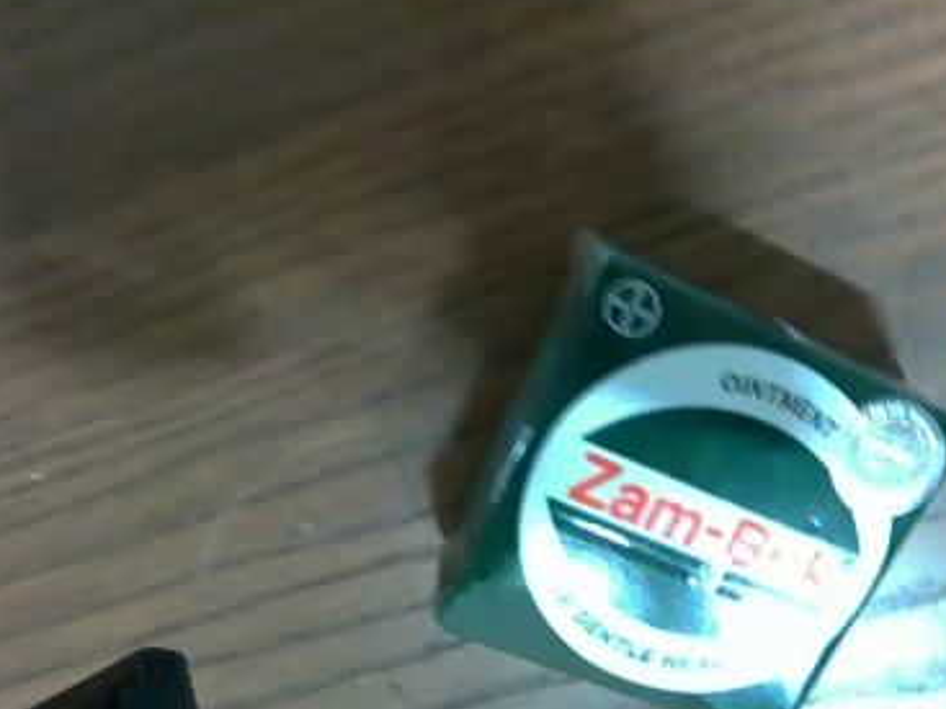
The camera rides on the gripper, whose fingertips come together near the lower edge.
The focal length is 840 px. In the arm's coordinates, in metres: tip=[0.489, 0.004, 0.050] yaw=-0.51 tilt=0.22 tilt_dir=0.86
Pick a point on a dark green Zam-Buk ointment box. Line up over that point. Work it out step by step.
Dark green Zam-Buk ointment box: pixel (717, 465)
Spot straight below the gripper: (559, 568)
Offset right in the image ≈ 0.023 m
Offset up in the image ≈ 0.016 m
Image right, in the arm's axes = (cos(yaw), sin(yaw)) = (cos(-0.51), sin(-0.51)) = (0.873, -0.488)
Image up, in the arm's axes = (-sin(yaw), cos(yaw)) = (0.488, 0.873)
Move = offset right · image right + offset up · image up = 0.023 · (0.873, -0.488) + 0.016 · (0.488, 0.873) = (0.028, 0.003) m
New position = tip + move = (0.489, 0.004) + (0.028, 0.003) = (0.517, 0.007) m
Distance to move = √(0.028² + 0.003²) = 0.028 m
Already lined up (within 0.02 m)? 0.028 ≥ 0.02, so no
